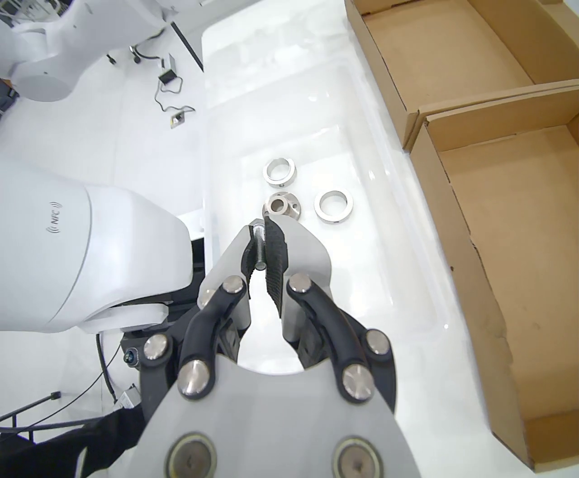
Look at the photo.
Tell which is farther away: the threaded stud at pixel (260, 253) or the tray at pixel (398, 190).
tray
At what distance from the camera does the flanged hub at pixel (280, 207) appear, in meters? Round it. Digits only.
0.31
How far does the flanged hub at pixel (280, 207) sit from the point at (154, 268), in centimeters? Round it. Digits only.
21
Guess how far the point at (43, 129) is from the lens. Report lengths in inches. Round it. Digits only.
86
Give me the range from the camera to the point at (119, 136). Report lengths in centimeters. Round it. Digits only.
168
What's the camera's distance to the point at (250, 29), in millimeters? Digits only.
440
